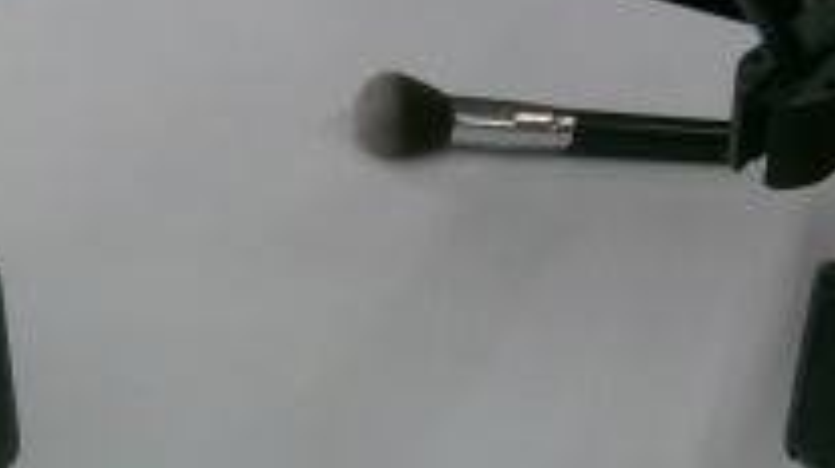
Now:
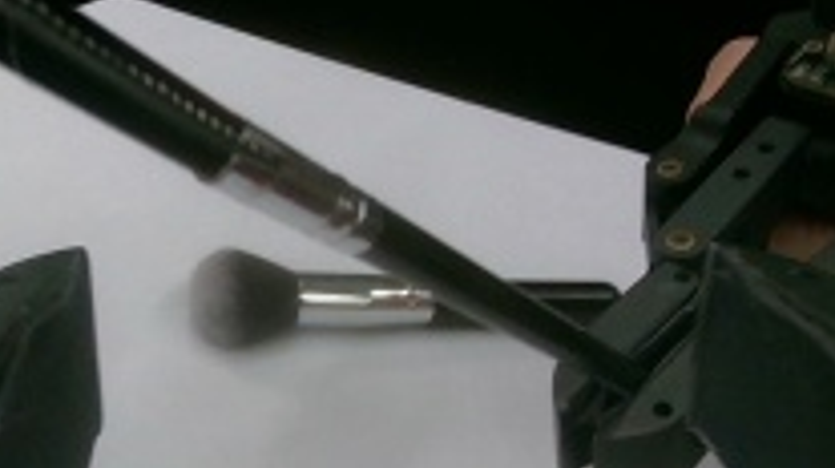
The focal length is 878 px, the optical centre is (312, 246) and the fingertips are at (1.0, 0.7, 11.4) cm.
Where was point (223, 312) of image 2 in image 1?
[388, 122]
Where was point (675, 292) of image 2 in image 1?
out of view
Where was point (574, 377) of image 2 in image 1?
[766, 59]
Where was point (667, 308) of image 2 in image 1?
out of view
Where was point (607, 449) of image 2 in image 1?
[783, 121]
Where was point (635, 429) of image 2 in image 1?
[809, 98]
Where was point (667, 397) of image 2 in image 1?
out of view
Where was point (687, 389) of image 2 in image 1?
out of view
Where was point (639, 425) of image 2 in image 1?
[812, 96]
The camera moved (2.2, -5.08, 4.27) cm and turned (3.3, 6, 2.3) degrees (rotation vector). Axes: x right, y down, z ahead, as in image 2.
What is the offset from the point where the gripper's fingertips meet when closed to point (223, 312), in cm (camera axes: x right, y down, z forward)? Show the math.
In image 1: (388, 122)
Lens distortion: small
With the camera's turn undone = (388, 122) rotated by (-3.3, -6, -2.3) degrees = (292, 172)
Shift in y = 172 - 312 = -140 px
Pixels from centre = 172 - 246 = -74 px
Depth = (focal length · move down - pixels from centre · move ahead) / shift = (878 · (-5.08) - (-74) · 4.27) / (-140) = (-4460.24 - (-315.98)) / (-140) = -4144.26 / (-140) = 29.6 cm
Right of the camera = (x - centre x) · depth / focal length = (223 - 312) · 29.6 / 878 = -3.0 cm
Down from the camera = (y - centre y) · depth / focal length = (312 - 246) · 29.6 / 878 = 2.2 cm
From the fingertips = (right, down, depth) - fingertips = (-3.0, 2.2, 29.6) - (1.0, 0.7, 11.4) = (-4.0, 1.5, 18.2) cm
Between the fingers? no
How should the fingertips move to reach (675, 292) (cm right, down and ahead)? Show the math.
In image 1: out of view, so can't triangulate
Depth by eye ≈ 16.4 cm
Right of the camera = (x - centre x) · depth / focal length = (675 - 312) · 16.4 / 878 = 6.8 cm
Down from the camera = (y - centre y) · depth / focal length = (292 - 246) · 16.4 / 878 = 0.9 cm
From the fingertips = (right, down, depth) - fingertips = (6.8, 0.9, 16.4) - (1.0, 0.7, 11.4) = (5.8, 0.2, 5.0) cm
Between the fingers? no
